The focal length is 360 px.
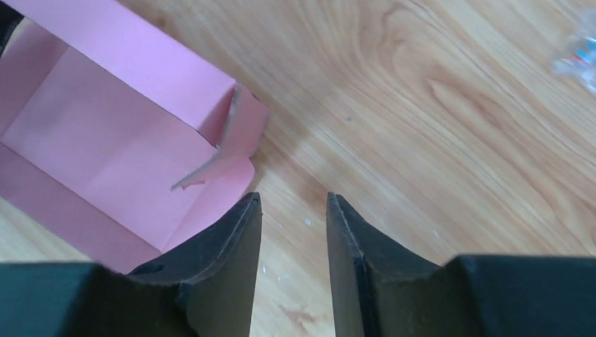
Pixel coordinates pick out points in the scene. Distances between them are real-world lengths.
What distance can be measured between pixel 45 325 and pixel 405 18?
20.8 cm

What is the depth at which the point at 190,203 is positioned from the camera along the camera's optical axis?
214 mm

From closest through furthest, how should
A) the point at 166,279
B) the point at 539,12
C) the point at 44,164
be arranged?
the point at 166,279
the point at 539,12
the point at 44,164

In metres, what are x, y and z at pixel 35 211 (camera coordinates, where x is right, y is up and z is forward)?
(-0.148, -0.024, 0.197)

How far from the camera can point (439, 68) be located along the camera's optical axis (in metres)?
0.197

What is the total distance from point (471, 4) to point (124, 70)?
7.05 inches

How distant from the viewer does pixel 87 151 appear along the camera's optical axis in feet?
0.710

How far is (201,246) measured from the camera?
0.296 ft

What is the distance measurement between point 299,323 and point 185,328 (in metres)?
0.180

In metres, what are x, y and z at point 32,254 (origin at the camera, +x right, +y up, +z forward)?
(-0.172, -0.056, 0.227)

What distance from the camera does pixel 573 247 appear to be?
0.669ft

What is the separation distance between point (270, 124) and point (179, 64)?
0.087m

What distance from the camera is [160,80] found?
0.124m

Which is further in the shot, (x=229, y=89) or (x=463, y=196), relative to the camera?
(x=463, y=196)

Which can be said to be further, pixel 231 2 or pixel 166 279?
pixel 231 2

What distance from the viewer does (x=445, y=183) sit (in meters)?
0.205

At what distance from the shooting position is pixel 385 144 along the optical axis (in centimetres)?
20.4

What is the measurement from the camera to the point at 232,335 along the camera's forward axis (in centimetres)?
8.6

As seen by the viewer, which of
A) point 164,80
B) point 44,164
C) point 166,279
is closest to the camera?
point 166,279

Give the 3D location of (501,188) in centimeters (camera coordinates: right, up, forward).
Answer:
(11.5, -1.1, 20.3)

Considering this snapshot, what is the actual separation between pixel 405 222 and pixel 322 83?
94mm

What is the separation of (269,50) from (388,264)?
158 mm

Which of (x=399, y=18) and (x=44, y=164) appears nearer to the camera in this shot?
(x=399, y=18)
